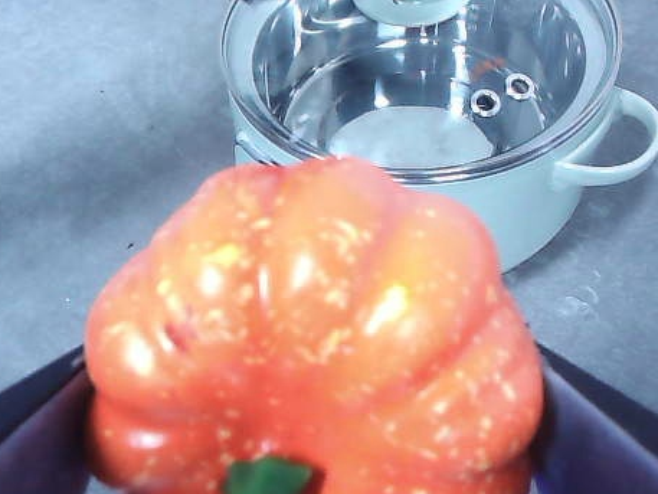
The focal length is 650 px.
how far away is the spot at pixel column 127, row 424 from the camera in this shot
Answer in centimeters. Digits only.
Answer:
9.2
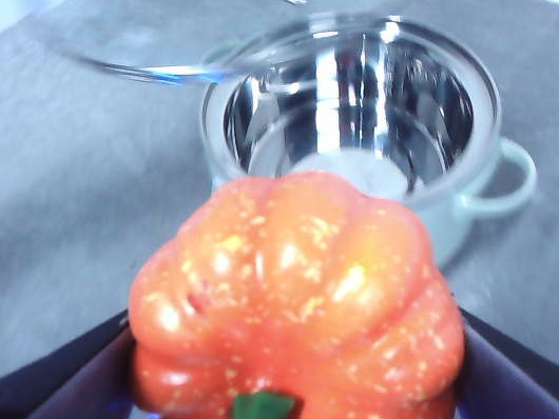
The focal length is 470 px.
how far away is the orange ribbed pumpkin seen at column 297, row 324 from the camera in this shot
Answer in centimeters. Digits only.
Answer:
8.3
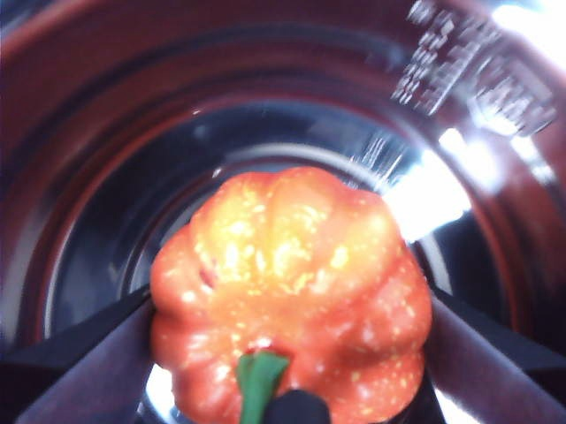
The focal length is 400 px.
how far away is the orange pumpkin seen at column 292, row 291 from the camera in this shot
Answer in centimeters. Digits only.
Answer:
9.0
